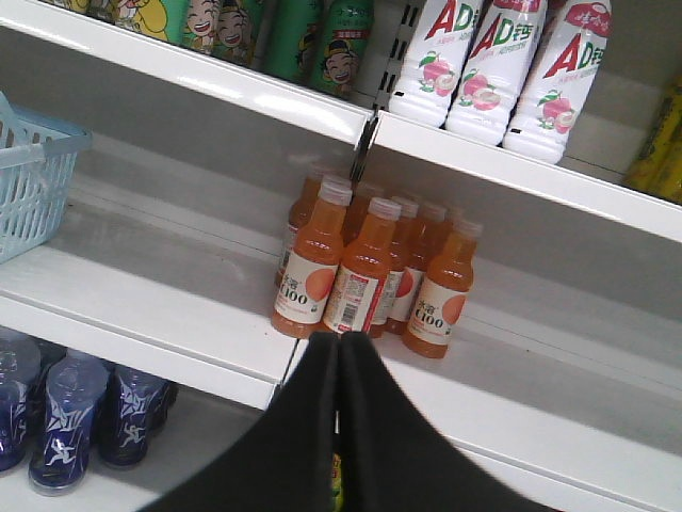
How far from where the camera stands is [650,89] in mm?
763

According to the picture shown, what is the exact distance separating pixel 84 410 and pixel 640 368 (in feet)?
2.754

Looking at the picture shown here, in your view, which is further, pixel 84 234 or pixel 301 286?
pixel 84 234

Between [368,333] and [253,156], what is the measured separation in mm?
349

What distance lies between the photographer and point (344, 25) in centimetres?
71.1

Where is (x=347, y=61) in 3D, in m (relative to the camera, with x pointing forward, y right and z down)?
(0.726, 0.012, -0.246)

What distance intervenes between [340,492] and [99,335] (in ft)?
1.450

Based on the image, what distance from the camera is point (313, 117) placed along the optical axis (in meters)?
0.479

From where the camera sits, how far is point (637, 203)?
1.536 ft

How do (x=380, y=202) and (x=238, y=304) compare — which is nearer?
(x=380, y=202)

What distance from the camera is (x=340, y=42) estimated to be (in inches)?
28.15

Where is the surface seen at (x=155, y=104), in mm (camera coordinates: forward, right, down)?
(837, -291, -215)

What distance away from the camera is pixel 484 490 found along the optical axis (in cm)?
6.3

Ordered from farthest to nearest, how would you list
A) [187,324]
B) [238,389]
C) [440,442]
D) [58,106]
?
[58,106], [187,324], [238,389], [440,442]

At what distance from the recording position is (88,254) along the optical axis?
27.73 inches

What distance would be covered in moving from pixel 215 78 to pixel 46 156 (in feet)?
0.779

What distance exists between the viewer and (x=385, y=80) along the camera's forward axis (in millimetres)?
796

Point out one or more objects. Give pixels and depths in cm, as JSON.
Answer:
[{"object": "orange bottles", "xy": [367, 272], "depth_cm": 63.8}]
